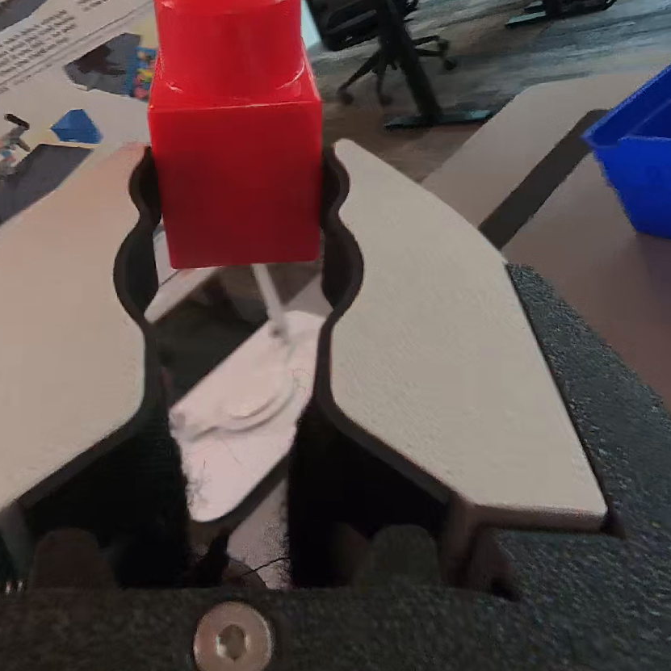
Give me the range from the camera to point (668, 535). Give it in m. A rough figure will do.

0.07

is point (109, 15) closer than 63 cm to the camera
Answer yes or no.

yes

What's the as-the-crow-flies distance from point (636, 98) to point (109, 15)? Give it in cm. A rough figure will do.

45

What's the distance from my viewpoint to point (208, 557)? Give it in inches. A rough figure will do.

20

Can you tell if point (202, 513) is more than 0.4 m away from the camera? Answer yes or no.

yes

